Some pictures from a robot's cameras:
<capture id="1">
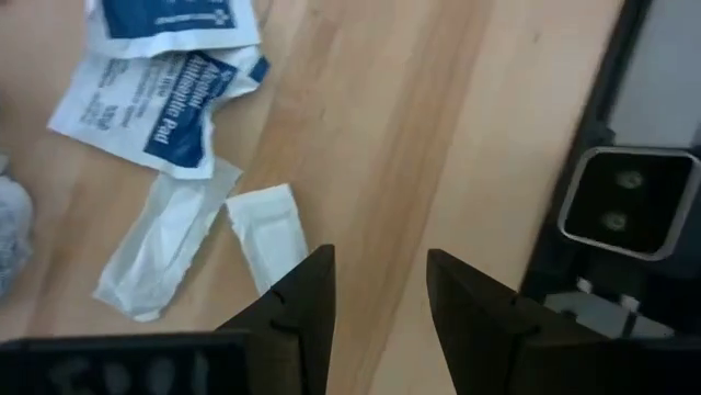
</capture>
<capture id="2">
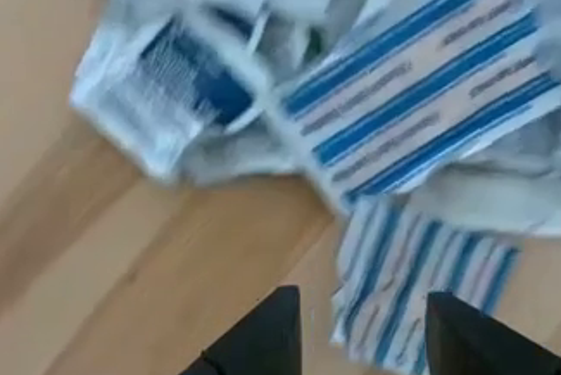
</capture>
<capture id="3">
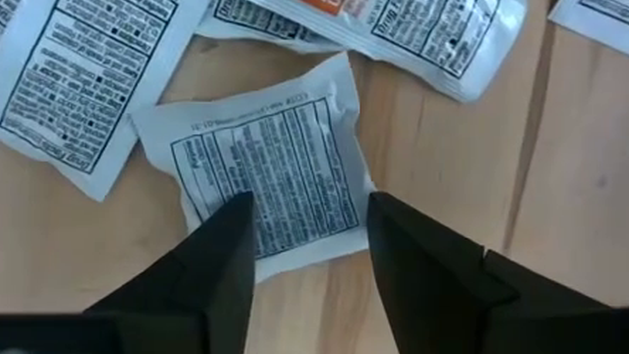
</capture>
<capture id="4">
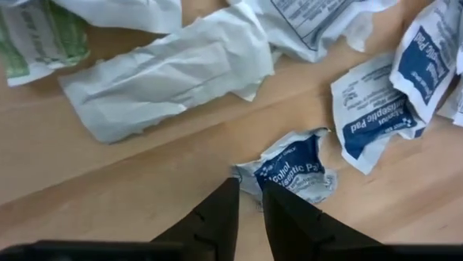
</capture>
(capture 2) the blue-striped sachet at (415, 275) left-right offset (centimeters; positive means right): 2.6
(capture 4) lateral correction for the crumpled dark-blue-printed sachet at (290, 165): right
